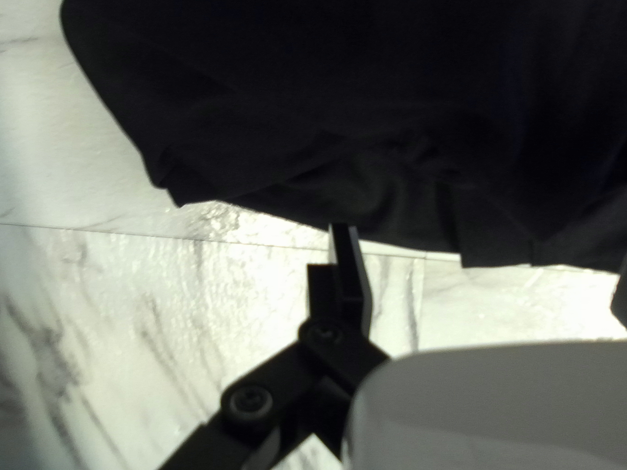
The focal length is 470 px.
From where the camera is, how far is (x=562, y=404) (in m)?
0.07

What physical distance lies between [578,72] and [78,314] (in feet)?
1.04

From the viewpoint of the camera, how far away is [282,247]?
261 mm

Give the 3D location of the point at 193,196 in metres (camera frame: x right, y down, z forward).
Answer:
(-0.062, -0.020, 0.240)

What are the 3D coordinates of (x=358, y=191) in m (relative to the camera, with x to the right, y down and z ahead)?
(0.021, -0.020, 0.223)

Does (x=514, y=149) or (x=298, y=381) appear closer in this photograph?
(x=298, y=381)

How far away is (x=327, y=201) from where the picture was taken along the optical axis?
23.1 centimetres

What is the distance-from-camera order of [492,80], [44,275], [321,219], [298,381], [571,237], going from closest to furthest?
[298,381] → [492,80] → [571,237] → [321,219] → [44,275]

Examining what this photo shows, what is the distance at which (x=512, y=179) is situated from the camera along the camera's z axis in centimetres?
17.9

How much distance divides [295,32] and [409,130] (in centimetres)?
5.7

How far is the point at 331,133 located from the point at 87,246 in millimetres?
185

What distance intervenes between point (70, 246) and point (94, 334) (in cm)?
6.8

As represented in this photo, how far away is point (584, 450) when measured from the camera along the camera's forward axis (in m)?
0.06

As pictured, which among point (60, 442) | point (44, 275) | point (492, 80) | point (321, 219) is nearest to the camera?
point (492, 80)

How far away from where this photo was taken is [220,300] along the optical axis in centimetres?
28.5

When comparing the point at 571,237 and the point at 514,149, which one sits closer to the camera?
the point at 514,149

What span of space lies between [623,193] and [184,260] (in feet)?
0.72

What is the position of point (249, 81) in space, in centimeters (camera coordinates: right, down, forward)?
(-2.4, -5.8, 17.7)

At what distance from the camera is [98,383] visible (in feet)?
1.12

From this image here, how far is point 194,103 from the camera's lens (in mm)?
201

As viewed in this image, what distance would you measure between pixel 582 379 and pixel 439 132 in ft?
0.40

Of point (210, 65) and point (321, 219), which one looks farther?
point (321, 219)

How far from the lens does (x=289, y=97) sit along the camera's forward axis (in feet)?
0.58
